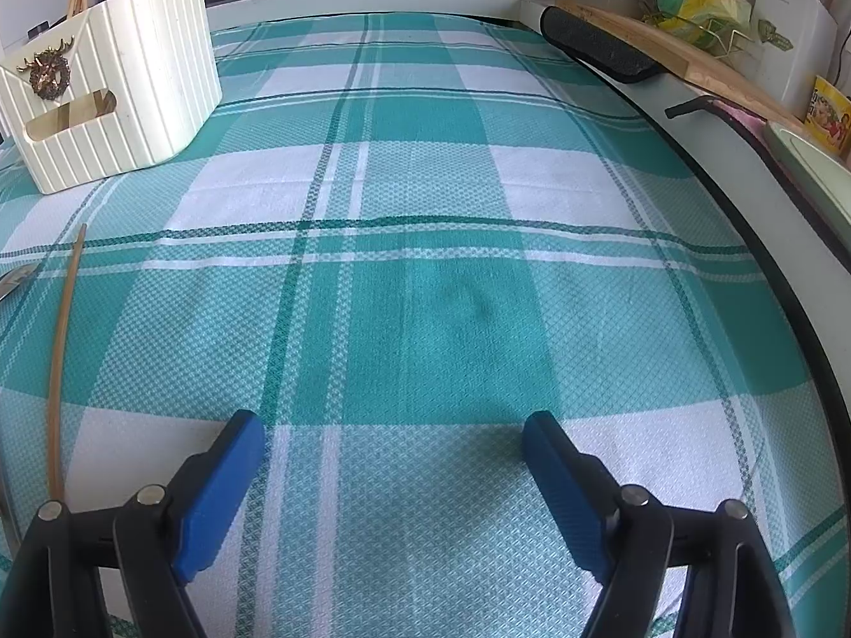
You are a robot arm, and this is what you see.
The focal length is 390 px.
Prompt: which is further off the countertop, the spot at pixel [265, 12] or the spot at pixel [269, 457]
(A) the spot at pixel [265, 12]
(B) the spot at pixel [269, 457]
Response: A

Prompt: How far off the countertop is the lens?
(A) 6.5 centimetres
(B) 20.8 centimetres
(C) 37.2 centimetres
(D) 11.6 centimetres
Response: D

